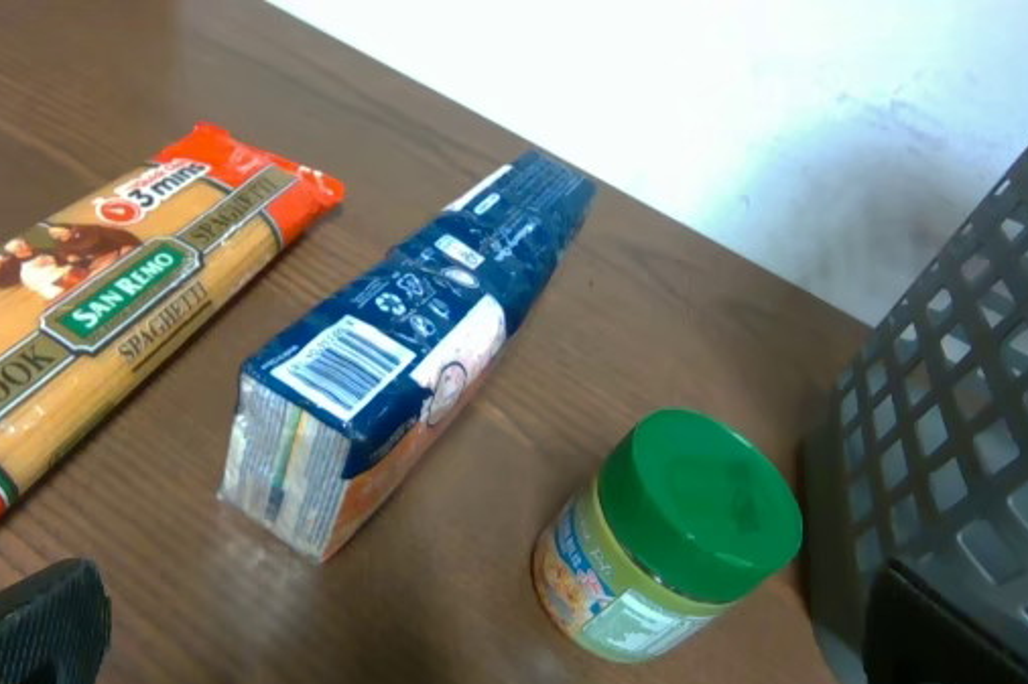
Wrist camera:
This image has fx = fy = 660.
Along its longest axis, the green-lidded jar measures 10 cm.
